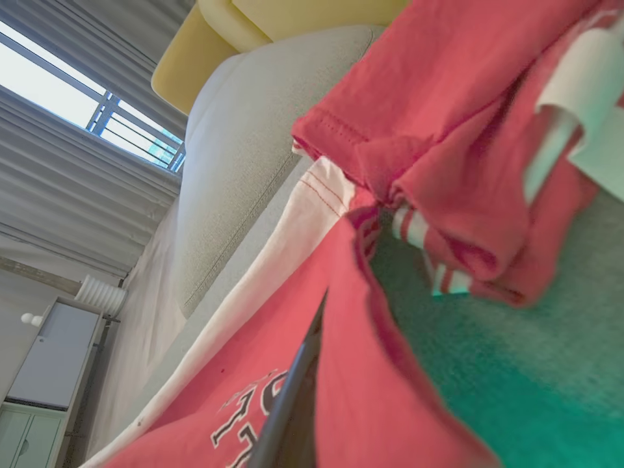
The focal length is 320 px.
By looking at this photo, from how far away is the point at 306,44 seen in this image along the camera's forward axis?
616 mm

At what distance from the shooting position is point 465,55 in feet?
0.509

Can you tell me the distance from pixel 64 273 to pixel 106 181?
3.083 ft

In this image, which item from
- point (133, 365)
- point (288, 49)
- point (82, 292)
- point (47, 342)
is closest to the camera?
point (288, 49)

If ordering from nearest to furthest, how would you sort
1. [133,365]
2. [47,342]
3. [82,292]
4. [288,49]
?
[288,49] → [133,365] → [47,342] → [82,292]

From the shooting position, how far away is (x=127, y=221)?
354.3cm

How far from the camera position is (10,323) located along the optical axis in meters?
2.539

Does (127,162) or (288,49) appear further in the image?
(127,162)

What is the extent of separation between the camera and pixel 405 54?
7.12 inches

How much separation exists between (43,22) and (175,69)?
1.376 meters

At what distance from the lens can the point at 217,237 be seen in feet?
1.662

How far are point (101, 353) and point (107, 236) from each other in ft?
4.141

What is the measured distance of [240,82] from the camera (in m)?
0.952

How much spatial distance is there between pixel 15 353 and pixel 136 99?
7.410ft

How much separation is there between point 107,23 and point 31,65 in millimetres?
808

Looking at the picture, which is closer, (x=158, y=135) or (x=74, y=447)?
(x=74, y=447)

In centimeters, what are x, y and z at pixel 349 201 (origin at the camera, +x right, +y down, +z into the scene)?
(2.2, -1.9, 18.9)

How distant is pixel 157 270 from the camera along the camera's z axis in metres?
2.605

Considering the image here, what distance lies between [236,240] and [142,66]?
10.598 feet

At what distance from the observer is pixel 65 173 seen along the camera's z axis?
3.243 meters

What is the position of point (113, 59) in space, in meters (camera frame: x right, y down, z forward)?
(-1.670, -1.473, 2.976)

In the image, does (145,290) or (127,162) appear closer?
(145,290)

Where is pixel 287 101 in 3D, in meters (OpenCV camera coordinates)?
(-0.035, -0.199, 0.506)
